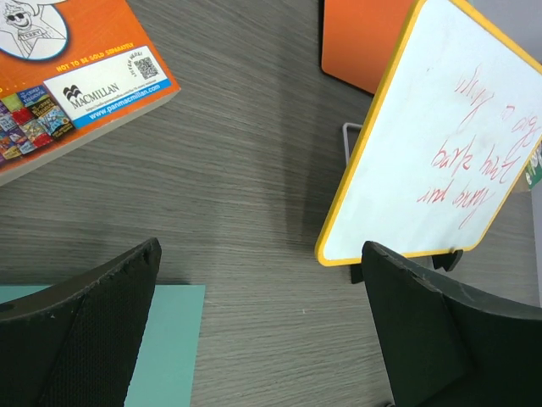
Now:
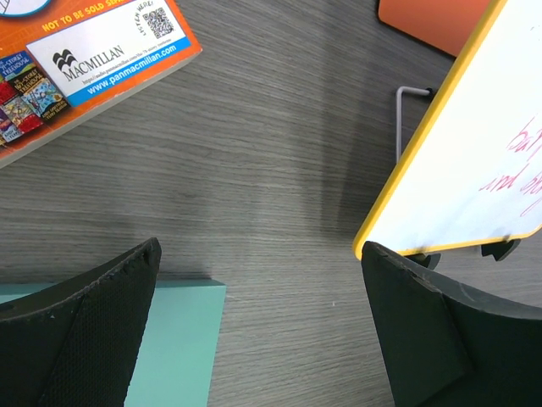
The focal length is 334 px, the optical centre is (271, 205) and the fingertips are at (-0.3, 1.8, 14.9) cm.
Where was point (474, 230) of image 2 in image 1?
[420, 240]
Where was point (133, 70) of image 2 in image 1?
[126, 102]
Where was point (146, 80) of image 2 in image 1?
[136, 110]
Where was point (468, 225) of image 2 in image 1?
[414, 236]
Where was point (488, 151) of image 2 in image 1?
[416, 166]
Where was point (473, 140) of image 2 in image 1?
[402, 156]
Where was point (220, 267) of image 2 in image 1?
[198, 274]
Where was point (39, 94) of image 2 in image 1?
[51, 118]
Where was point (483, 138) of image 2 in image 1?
[410, 155]
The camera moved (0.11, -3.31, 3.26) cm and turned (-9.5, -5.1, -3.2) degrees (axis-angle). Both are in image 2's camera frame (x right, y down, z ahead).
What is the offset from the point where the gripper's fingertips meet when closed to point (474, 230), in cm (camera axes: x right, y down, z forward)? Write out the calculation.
Same point in image 1: (420, 240)
Lens distortion: small
Corrected for the turn = (420, 240) rotated by (9.5, 5.1, 3.2) degrees = (455, 194)
Parallax in y = 194 - 230 = -36 px
Pixels from centre = 194 - 205 = -11 px
Depth = (focal length * move down - pixels from centre * move ahead) / parallax = (334 * (-3.31) - (-11) * 3.26) / (-36) = (-1105.54 - (-35.86)) / (-36) = -1069.68 / (-36) = 29.7 cm
Right of the camera ≈ 18.3 cm
Down from the camera ≈ 2.2 cm
From the fingertips = (right, down, depth) - fingertips = (18.3, 2.2, 29.7) - (-0.3, 1.8, 14.9) = (18.6, 0.4, 14.8) cm
Would closing now pinch that exact spot? no
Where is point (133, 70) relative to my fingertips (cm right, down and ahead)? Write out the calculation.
Same point in image 1: (126, 102)
Lens distortion: small
Corrected for the turn = (126, 102) rotated by (9.5, 5.1, 3.2) degrees = (159, 35)
Parallax in y = 35 - 70 = -35 px
Pixels from centre = 35 - 205 = -170 px
Depth = (focal length * move down - pixels from centre * move ahead) / parallax = (334 * (-3.31) - (-170) * 3.26) / (-35) = (-1105.54 - (-554.2)) / (-35) = -551.34 / (-35) = 15.8 cm
Right of the camera = (x - centre x) * depth / focal length = (133 - 271) * 15.8 / 334 = -6.5 cm
Down from the camera = (y - centre y) * depth / focal length = (70 - 205) * 15.8 / 334 = -6.4 cm
From the fingertips = (right, down, depth) - fingertips = (-6.5, -6.4, 15.8) - (-0.3, 1.8, 14.9) = (-6.2, -8.2, 0.9) cm
Would closing now pinch that exact spot? no
